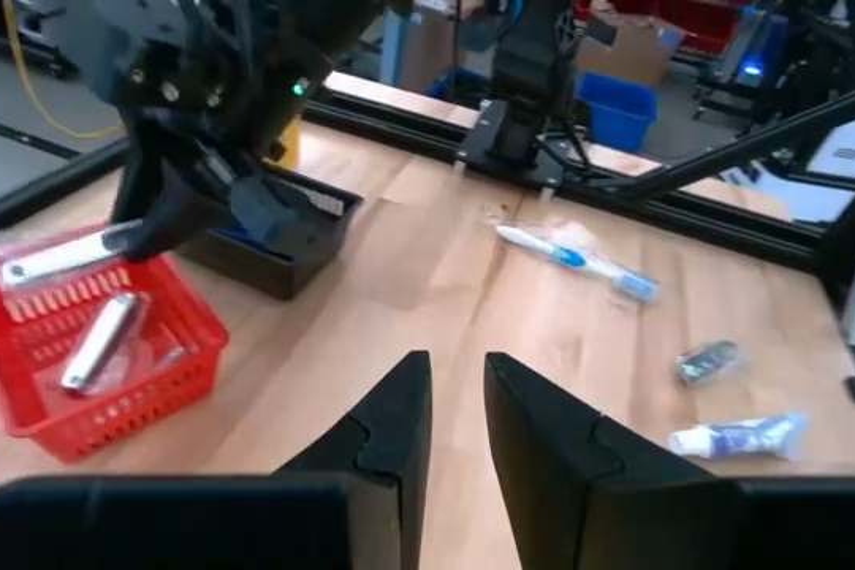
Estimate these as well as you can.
Tell me how far the end effector's fingertips are from the red basket at [26, 330].
A: 23.6 inches
B: 14.2 inches
B: 14.2 inches
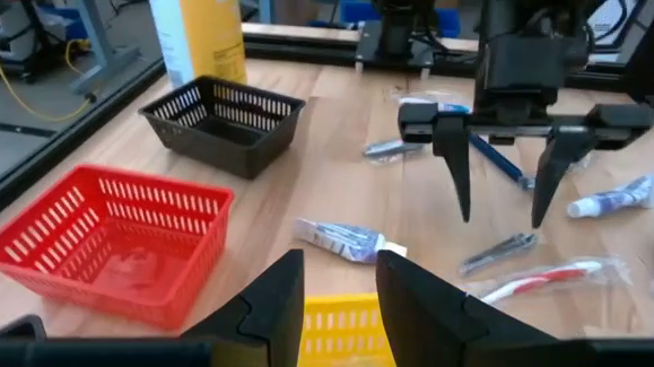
Tell me how far the end effector's fingertips are from the small white toothpaste tube at [355, 242].
A: 3.8 inches
B: 7.9 inches
C: 16.5 inches
B: 7.9 inches
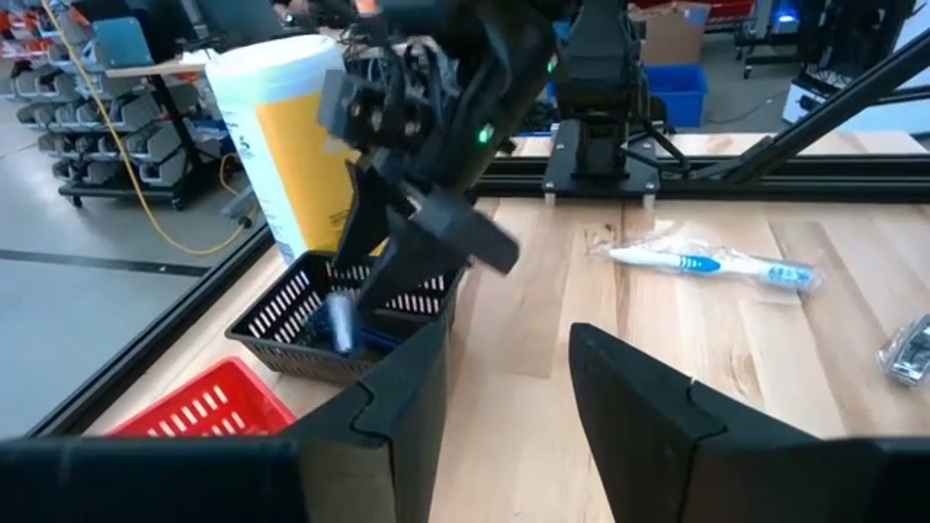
Tell me how far the end effector's fingertips are from the red basket at [224, 406].
A: 5.8 inches
B: 11.2 inches
B: 11.2 inches
